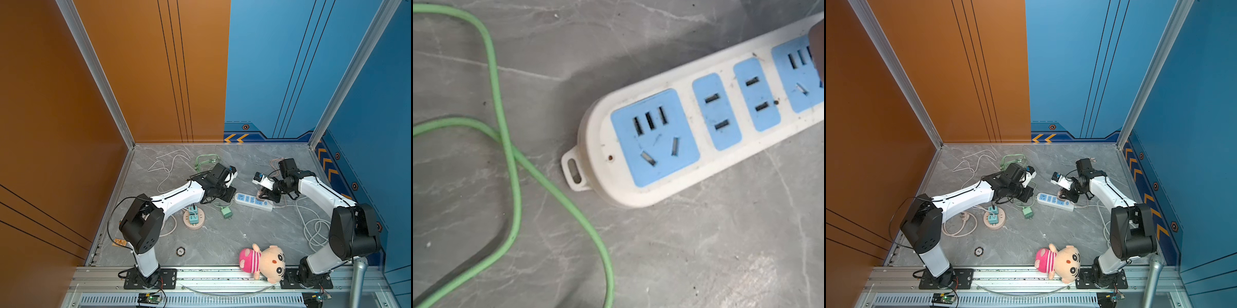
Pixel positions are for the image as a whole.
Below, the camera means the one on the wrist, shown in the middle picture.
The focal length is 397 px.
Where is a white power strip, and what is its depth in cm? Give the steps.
Position in the image: (713, 131)
Edge pixels: (700, 58), (748, 155)
Apparent size = sqrt((748 - 700)**2 + (155 - 58)**2) = 108 px
Actual size ~ 5.0 cm
Depth = focal length * actual size / apparent size = 397 * 5.0 / 108 = 18.4 cm
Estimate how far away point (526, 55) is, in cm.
19.7
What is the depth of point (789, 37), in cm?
21.0
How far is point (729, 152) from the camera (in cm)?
19.0
